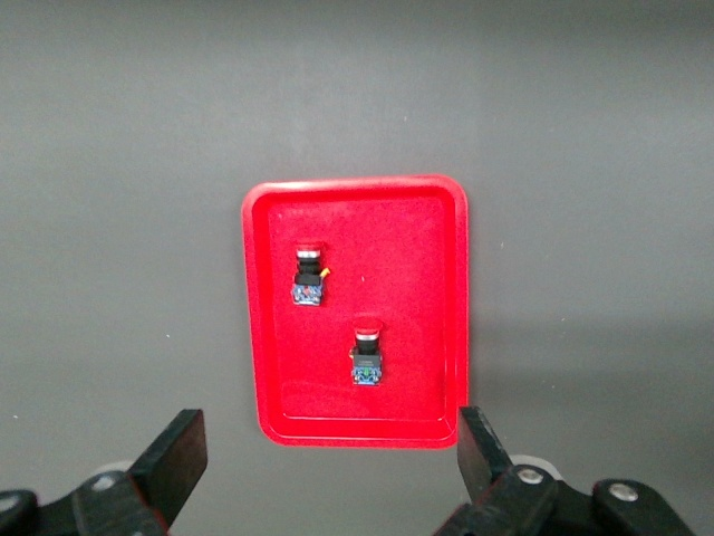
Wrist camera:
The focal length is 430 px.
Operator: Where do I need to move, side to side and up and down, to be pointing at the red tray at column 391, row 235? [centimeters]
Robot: 4.7 cm right, then 7.6 cm up
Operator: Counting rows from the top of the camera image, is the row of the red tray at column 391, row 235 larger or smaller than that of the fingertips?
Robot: smaller
